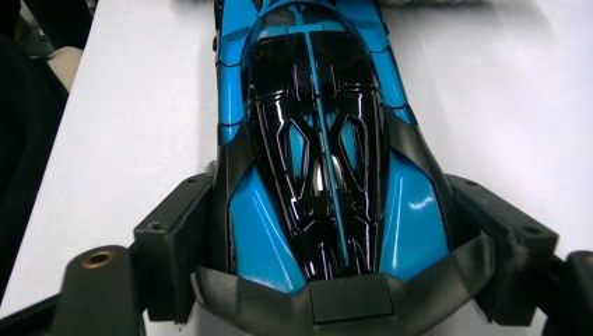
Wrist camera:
What's the depth of the car at pixel <322, 140> in this frame?
7.8 cm.
Estimate depth: the surface at <340, 136>.
7.9 cm.
